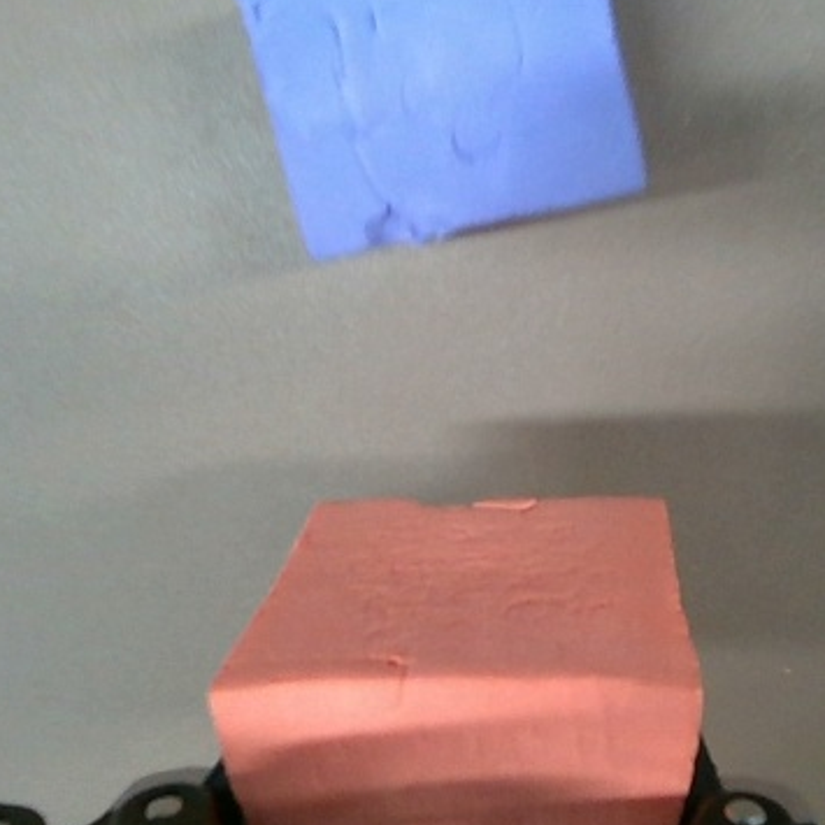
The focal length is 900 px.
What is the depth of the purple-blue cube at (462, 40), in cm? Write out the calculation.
Physical size ≈ 6.0 cm
Opposite edges: (264, 86), (610, 6)
Apparent size = √((610 - 264)² + (86 - 6)²) = 355 px
Distance from the camera = focal length × physical size / apparent size = 900 × 6.0 / 355 = 15.2 cm
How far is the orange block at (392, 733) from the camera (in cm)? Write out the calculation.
Physical size ≈ 6.2 cm
Opposite edges: (219, 735), (698, 731)
Apparent size = √((698 - 219)² + (735 - 731)²) = 479 px
Distance from the camera = focal length × physical size / apparent size = 900 × 6.2 / 479 = 11.6 cm
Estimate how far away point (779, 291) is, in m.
0.214
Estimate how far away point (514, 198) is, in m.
0.156
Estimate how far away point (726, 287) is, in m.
0.215
